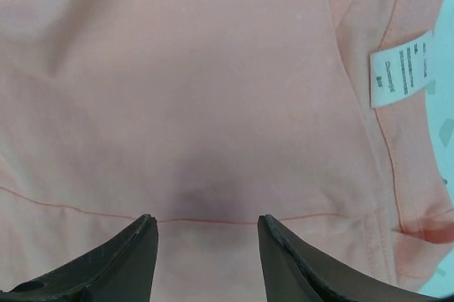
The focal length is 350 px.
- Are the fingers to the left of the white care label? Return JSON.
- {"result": true}
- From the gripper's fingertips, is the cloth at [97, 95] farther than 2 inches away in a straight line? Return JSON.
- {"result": true}
